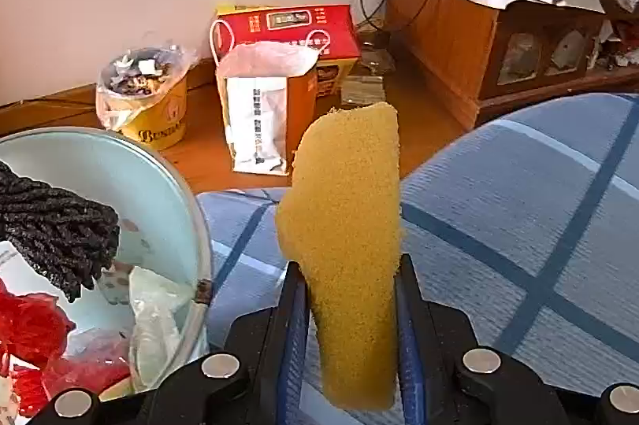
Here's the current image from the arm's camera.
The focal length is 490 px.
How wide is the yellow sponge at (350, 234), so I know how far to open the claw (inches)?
To fit around the yellow sponge at (350, 234), the fingers should spread 1.1 inches.

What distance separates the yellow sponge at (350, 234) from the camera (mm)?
The yellow sponge at (350, 234) appears at a camera distance of 115 millimeters.

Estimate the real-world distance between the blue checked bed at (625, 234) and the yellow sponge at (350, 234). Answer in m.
The distance separating the blue checked bed at (625, 234) and the yellow sponge at (350, 234) is roughly 0.198 meters.

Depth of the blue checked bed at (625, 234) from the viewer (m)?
In this image, the depth of the blue checked bed at (625, 234) is roughly 0.235 meters.

